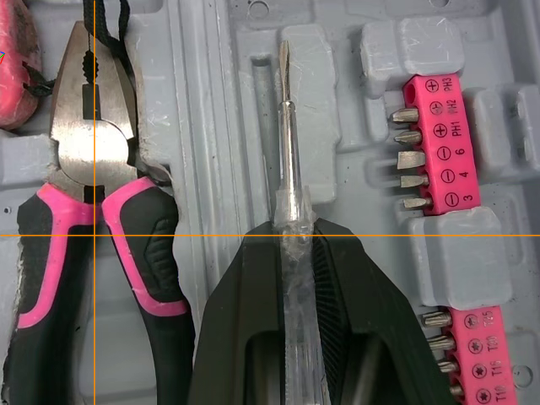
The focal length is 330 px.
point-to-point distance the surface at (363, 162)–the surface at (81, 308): 10.5 centimetres
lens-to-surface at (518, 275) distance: 11.6 centimetres
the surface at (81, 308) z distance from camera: 10.5 centimetres
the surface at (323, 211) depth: 11.2 centimetres
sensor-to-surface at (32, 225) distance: 9.7 centimetres
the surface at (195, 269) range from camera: 10.0 centimetres
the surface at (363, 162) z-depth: 11.5 centimetres
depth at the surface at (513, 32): 11.6 centimetres
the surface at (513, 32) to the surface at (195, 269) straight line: 13.6 centimetres
